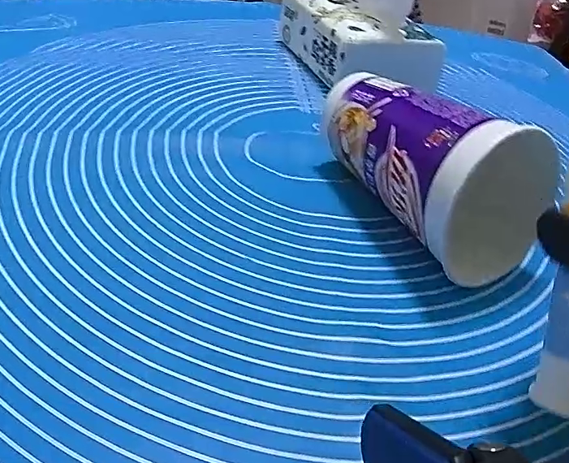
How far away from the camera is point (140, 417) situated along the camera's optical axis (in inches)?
7.78

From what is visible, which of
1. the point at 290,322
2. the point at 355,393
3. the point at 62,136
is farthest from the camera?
the point at 62,136

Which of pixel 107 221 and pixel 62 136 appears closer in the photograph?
pixel 107 221

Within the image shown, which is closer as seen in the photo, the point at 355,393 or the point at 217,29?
the point at 355,393

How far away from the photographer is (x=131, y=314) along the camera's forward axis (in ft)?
0.778

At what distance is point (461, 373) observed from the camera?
0.237 metres

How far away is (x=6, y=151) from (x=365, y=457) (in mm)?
281

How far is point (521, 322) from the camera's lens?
26.9cm

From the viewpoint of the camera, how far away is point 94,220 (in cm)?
28.5

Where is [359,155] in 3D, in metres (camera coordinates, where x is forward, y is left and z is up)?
(0.311, -0.040, 0.039)

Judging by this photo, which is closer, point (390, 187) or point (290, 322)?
point (290, 322)

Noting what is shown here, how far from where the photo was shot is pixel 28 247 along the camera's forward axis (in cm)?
26.2

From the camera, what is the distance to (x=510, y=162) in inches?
9.94

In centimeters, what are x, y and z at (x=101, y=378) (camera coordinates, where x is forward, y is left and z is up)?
(20.9, 6.5, -5.3)

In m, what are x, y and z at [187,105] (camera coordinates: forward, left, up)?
(0.403, 0.064, 0.086)

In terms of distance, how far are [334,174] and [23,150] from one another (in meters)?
0.182

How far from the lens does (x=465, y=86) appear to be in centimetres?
50.9

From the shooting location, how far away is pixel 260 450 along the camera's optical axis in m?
0.195

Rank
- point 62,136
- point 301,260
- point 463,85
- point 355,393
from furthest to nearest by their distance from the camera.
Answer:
1. point 463,85
2. point 62,136
3. point 301,260
4. point 355,393

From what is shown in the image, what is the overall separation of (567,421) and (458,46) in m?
0.478

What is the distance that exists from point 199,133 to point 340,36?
134mm

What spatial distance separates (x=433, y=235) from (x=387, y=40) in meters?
0.214

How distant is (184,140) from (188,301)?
138mm
